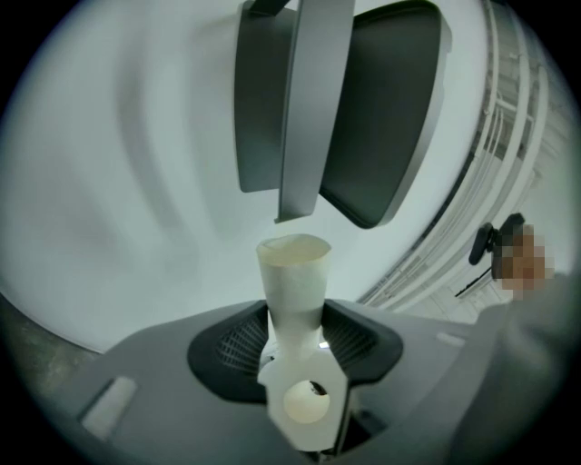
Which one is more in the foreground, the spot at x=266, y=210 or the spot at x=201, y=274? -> The spot at x=266, y=210 is nearer the lens.
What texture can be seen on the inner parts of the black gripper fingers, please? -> A fine ridged or mesh-like texture
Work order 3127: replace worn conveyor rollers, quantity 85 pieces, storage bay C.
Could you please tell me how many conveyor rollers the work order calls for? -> The work order calls for 85 pieces.
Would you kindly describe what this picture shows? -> A wide-angle view shows a gripper with black fingers around a pale, cream-coloured tube-like piece, with dark grey panels above it, a plain whitish surface behind, and a person's pixelated face off to the right.
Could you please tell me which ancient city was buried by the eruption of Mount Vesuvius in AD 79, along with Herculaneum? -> Pompeii was buried by that eruption along with Herculaneum.
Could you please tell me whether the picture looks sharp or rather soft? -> It looks rather soft and slightly blurry overall, with dark corners around the edge of the view.
